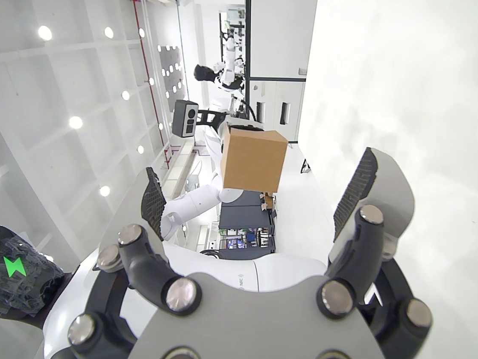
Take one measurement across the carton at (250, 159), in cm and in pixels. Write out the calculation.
Actual size ≈ 8.7 cm
Edges: (222, 156), (283, 163)
Size in pixels = sqrt((283 - 222)^2 + (163 - 156)^2) = 61 px
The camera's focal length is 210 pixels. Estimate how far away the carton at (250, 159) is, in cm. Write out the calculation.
Distance from the camera = focal length * actual size / size in pixels = 210 * 8.7 / 61 = 30.0 cm
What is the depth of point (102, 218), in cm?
448.5
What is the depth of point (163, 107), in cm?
681.5
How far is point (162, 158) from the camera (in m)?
6.83
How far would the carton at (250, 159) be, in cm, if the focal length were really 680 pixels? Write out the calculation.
Distance from the camera = focal length * actual size / size in pixels = 680 * 8.7 / 61 = 97.0 cm
